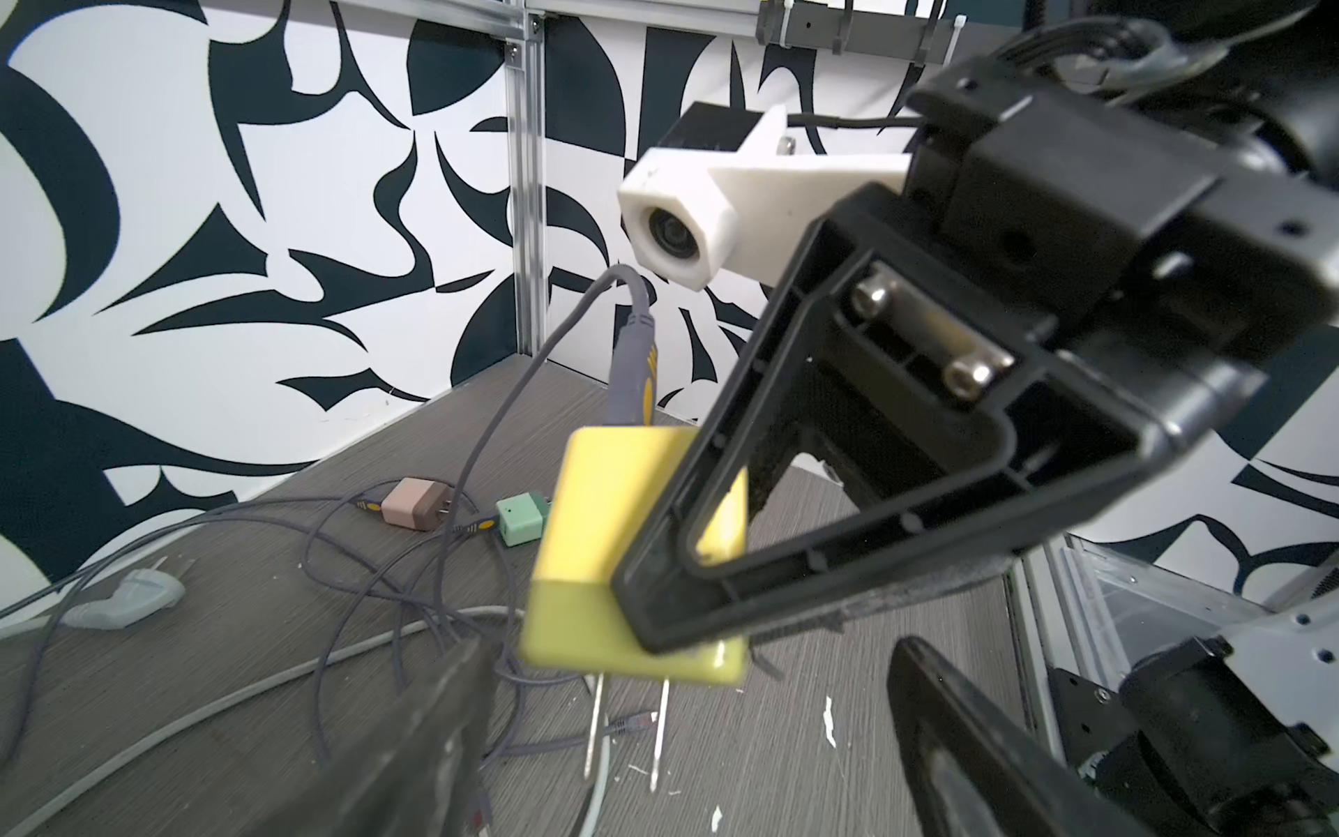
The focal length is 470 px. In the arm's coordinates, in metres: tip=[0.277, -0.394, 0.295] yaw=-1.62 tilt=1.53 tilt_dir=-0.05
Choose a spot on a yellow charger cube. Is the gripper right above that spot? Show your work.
Yellow charger cube: at (602, 521)
Going straight down, the gripper lands at: (682, 667)
Offset right in the image ≈ -0.020 m
Offset up in the image ≈ 0.017 m
Image right, in the arm's axes = (cos(yaw), sin(yaw)) = (cos(-1.62), sin(-1.62)) = (-0.049, -0.999)
Image up, in the arm's axes = (-sin(yaw), cos(yaw)) = (0.999, -0.049)
Move = offset right · image right + offset up · image up = -0.020 · (-0.049, -0.999) + 0.017 · (0.999, -0.049) = (0.018, 0.019) m
New position = tip + move = (0.277, -0.394) + (0.018, 0.019) = (0.295, -0.375) m
Distance to move = √(0.018² + 0.019²) = 0.026 m
Lined up (within 0.02 m)? 0.026 ≥ 0.02, so no
